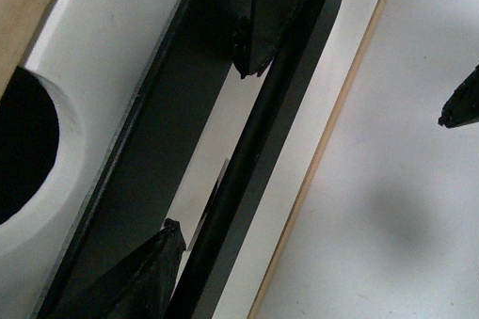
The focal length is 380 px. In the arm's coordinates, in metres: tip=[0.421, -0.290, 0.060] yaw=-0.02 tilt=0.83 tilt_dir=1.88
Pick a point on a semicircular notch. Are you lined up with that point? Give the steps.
Semicircular notch: pixel (23, 146)
Going straight down, the gripper lands at: (381, 242)
Gap right in the image ≈ -0.067 m
Gap up in the image ≈ 0.018 m
Image right, in the arm's axes = (cos(yaw), sin(yaw)) = (cos(-0.02), sin(-0.02)) = (1.000, -0.020)
Image up, in the arm's axes = (-sin(yaw), cos(yaw)) = (0.020, 1.000)
Move = gap right × image right + gap up × image up = -0.067 × (1.000, -0.020) + 0.018 × (0.020, 1.000) = (-0.067, 0.019) m
Target = tip + move = (0.421, -0.290) + (-0.067, 0.019) = (0.354, -0.271) m
Length of the move = √((-0.067)² + 0.019²) = 0.070 m
Lined up (within 0.02 m)? 0.070 ≥ 0.02, so no
